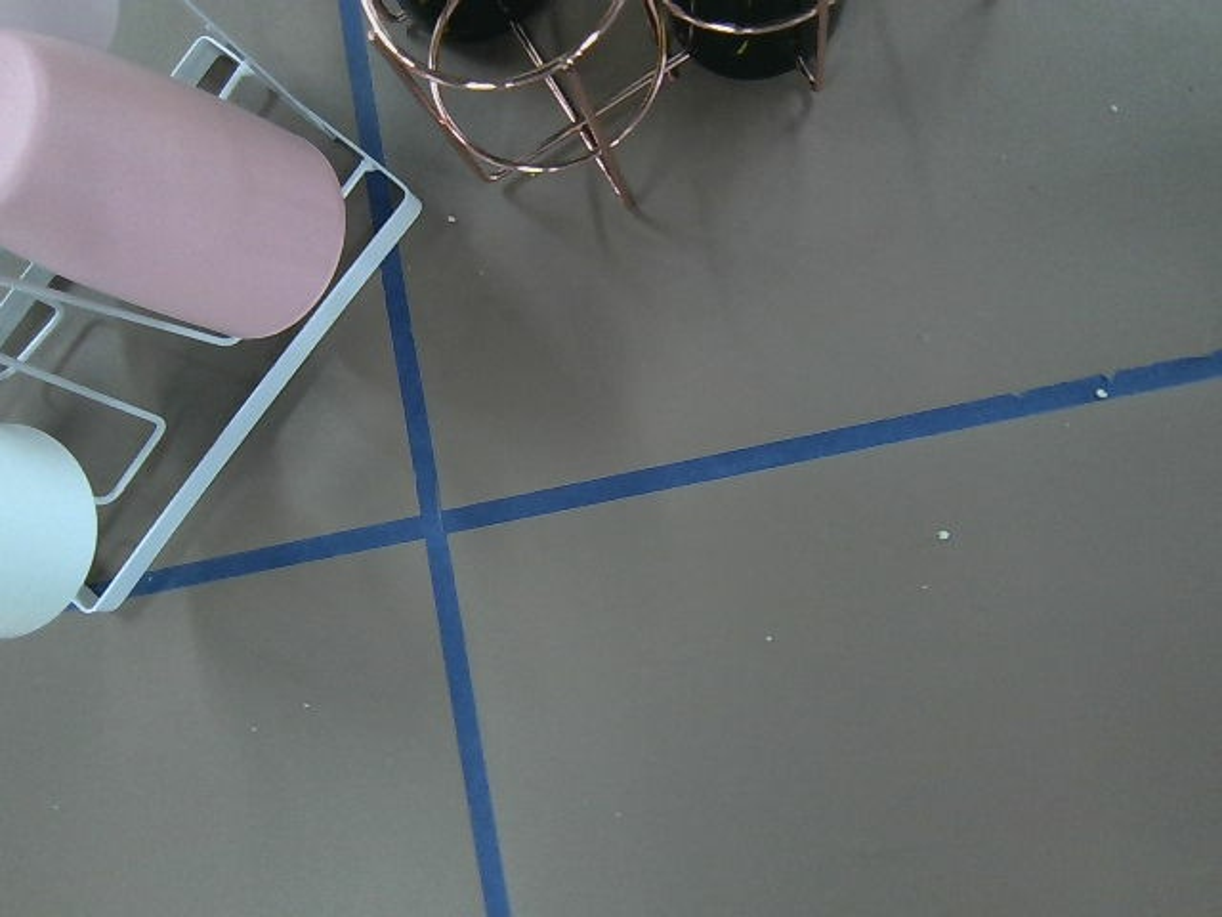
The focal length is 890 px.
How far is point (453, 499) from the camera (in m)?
0.366
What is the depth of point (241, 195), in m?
0.276
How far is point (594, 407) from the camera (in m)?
0.359
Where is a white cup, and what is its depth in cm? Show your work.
Location: (48, 511)
Endpoints: (48, 436), (48, 621)
Span in pixels = 621 - 436 = 185 px
Physical span ≈ 6.3 cm
Depth = focal length · physical span / span in pixels = 890 · 6.3 / 185 = 30.3 cm
